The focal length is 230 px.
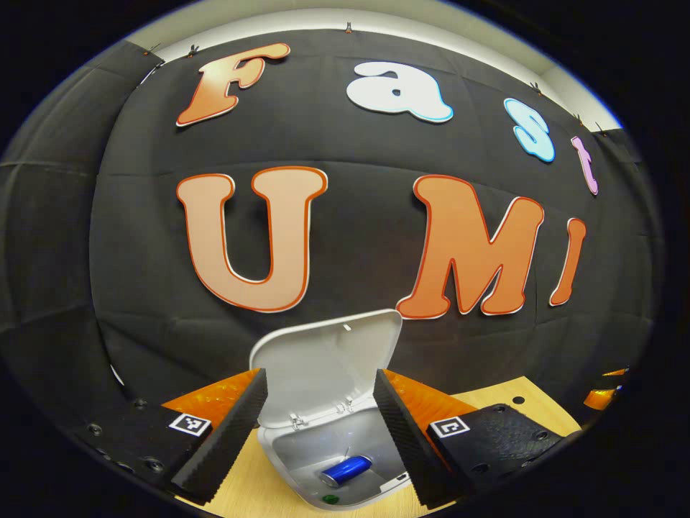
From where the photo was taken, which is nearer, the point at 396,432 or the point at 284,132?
the point at 396,432

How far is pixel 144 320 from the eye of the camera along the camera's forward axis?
1.329 ft

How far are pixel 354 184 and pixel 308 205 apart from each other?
0.316ft

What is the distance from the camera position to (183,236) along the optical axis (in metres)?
0.41

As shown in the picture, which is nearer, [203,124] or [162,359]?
[203,124]

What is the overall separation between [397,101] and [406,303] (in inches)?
19.39

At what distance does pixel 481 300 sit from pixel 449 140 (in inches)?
15.98

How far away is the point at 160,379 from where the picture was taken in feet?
1.50

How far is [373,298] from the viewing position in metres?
0.45

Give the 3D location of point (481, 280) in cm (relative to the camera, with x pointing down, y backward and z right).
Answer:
(5.0, -44.4, 30.4)

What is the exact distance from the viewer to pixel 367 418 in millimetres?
331

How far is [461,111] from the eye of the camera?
382mm

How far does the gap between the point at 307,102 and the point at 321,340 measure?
19.62 inches

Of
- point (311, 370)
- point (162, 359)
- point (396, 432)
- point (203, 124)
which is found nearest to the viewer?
point (396, 432)

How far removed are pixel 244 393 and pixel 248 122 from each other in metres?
0.52

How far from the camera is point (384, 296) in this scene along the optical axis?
0.45 m

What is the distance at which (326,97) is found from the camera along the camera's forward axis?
1.237ft

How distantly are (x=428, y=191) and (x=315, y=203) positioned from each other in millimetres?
213

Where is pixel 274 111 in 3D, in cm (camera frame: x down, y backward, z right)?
(-35.4, -37.6, -13.5)

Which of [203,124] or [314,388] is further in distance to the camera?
[203,124]

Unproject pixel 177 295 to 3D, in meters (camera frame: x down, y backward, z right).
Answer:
(0.096, -0.433, -0.393)

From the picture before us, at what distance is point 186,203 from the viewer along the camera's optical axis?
39.3 cm

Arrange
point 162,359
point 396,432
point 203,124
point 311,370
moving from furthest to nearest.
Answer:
point 162,359 > point 203,124 > point 311,370 > point 396,432
